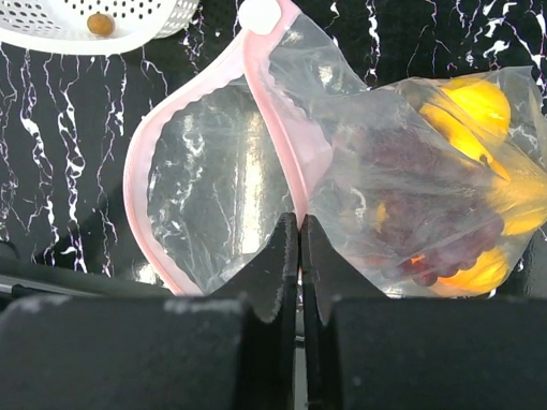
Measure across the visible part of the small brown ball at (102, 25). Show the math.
Real span ~ 2.8 cm
Endpoints: (87, 20), (114, 29)
Span in the image = sqrt((114 - 87)**2 + (29 - 20)**2) = 28 px
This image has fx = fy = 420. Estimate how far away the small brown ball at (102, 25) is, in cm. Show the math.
Distance = focal length * real span / span in the image = 420 * 2.8 / 28 = 42.0 cm
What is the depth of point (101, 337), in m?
0.03
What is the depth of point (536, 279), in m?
0.40
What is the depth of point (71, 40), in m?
0.39
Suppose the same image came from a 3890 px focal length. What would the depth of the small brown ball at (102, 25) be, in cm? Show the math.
Distance = focal length * real span / span in the image = 3890 * 2.8 / 28 = 389.0 cm
